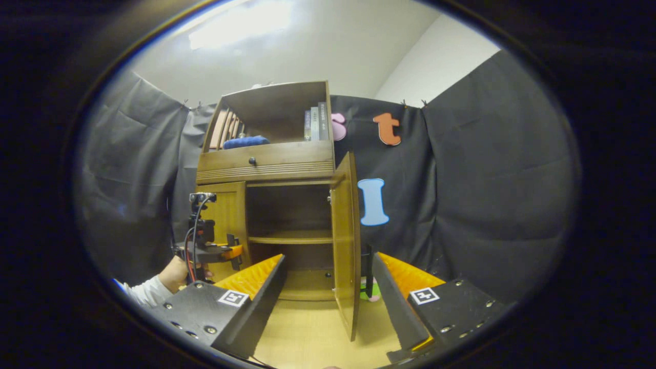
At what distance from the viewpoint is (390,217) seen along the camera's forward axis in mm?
942

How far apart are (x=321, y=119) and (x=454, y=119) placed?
0.916m

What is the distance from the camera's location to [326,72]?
1.816m

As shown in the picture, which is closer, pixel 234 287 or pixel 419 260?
pixel 234 287

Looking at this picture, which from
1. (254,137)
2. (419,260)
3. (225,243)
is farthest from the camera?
(419,260)

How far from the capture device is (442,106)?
87.8cm

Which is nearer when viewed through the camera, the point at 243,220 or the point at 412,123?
the point at 243,220

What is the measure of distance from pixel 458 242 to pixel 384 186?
2.112 feet

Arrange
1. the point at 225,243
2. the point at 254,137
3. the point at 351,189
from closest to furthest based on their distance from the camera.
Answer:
the point at 351,189
the point at 225,243
the point at 254,137

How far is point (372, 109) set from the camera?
107.5 cm

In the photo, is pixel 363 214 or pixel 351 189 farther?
pixel 363 214

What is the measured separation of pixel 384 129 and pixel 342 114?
1.050 ft

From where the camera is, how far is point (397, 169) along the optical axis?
99.8 cm

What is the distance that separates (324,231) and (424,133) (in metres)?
1.074

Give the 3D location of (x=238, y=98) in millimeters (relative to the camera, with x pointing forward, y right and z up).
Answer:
(672, -497, 564)

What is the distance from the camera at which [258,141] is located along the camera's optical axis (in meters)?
0.578

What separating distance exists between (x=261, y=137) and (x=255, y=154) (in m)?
0.118

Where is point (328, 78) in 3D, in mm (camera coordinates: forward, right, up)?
(1952, -11, 1887)

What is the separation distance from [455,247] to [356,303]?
910 mm

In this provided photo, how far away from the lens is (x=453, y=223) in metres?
0.800

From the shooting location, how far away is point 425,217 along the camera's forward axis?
962mm

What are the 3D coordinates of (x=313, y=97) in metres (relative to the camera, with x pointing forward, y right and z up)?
(0.756, -0.084, 0.554)

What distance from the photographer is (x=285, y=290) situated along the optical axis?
1.890ft
